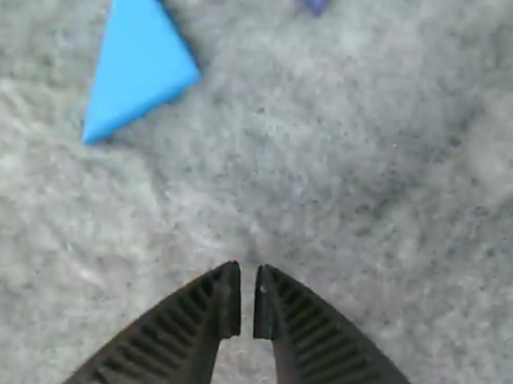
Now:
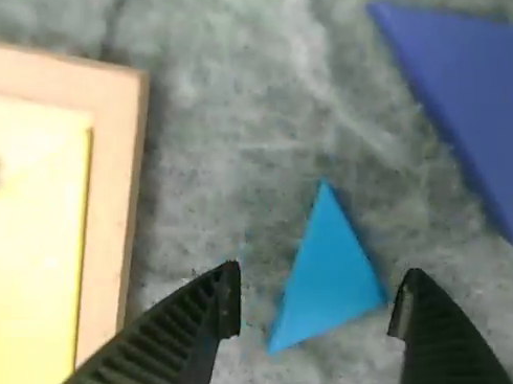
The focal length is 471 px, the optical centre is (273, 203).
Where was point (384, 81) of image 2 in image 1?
out of view
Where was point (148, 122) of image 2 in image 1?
out of view
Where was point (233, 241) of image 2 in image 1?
[47, 33]
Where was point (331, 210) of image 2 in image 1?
out of view
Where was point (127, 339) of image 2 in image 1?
on the gripper
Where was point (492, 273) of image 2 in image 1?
[309, 52]
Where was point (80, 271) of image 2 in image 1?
out of view
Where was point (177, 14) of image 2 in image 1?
out of view
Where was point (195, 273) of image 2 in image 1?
[10, 74]
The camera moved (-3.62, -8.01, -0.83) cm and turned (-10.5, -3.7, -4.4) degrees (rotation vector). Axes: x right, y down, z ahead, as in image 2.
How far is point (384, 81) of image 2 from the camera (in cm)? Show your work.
Same point in image 1: out of view, so can't triangulate
Estimated depth ≈ 11.0 cm
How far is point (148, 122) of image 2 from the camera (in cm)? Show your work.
Same point in image 1: out of view, so can't triangulate
Estimated depth ≈ 11.5 cm
